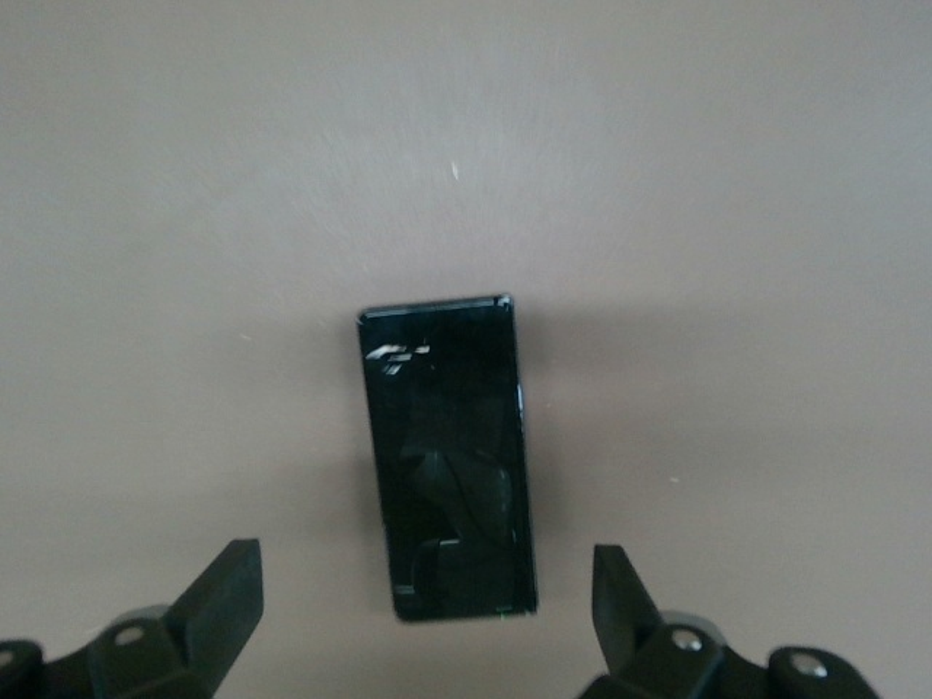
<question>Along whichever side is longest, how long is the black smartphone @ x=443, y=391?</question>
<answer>Estimated 0.153 m.</answer>
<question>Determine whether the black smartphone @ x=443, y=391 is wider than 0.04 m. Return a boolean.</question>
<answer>true</answer>
